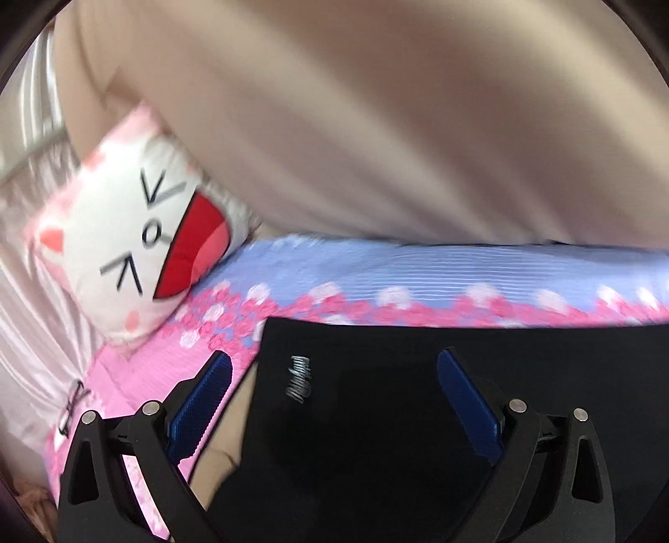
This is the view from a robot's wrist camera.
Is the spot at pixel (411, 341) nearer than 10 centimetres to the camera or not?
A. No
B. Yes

A. No

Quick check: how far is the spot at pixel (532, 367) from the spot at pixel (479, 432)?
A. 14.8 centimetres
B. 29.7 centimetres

A. 14.8 centimetres

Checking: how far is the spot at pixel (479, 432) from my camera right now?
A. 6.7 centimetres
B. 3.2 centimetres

A. 6.7 centimetres

